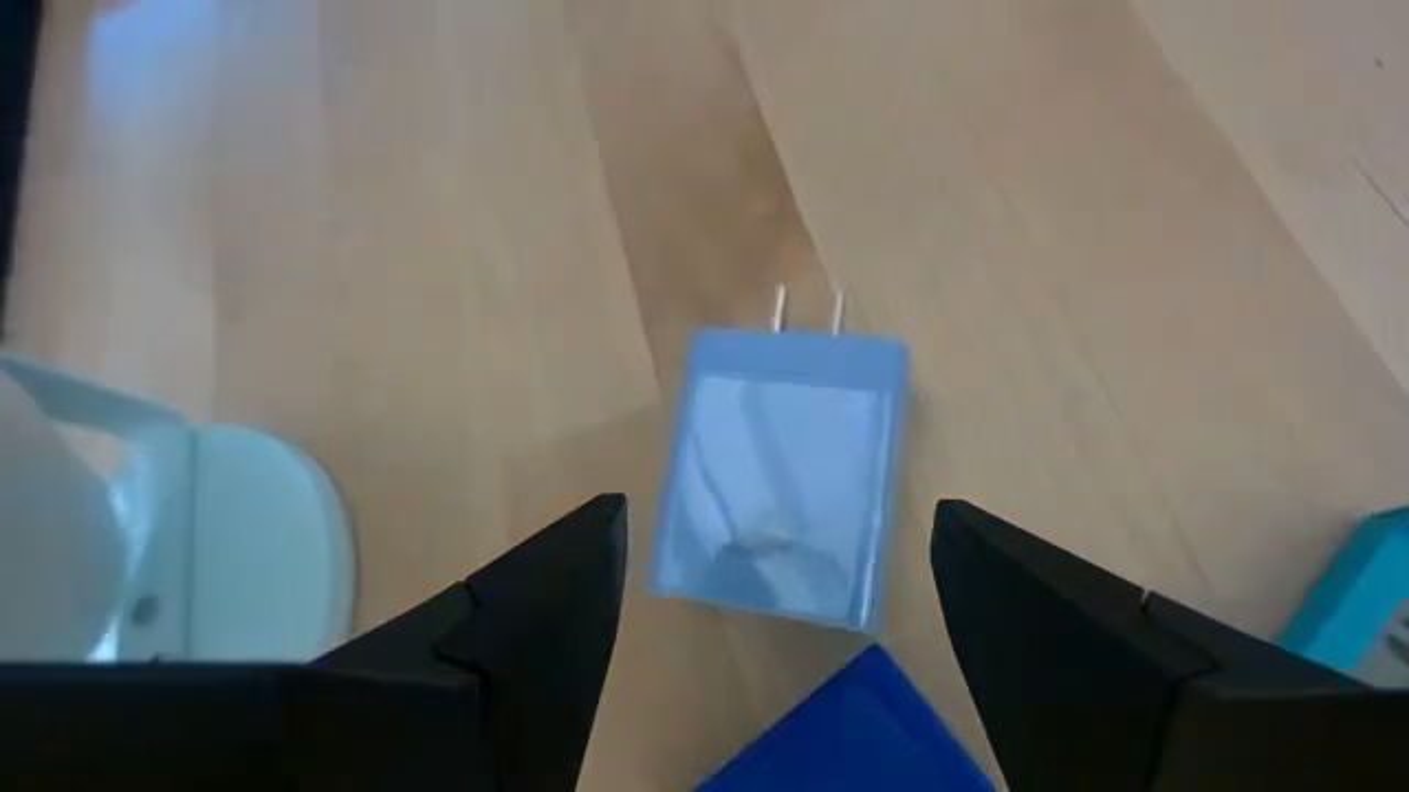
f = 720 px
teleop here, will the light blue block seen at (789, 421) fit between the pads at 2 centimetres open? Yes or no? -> No.
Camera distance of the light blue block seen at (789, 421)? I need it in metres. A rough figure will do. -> Looks like 0.14 metres.
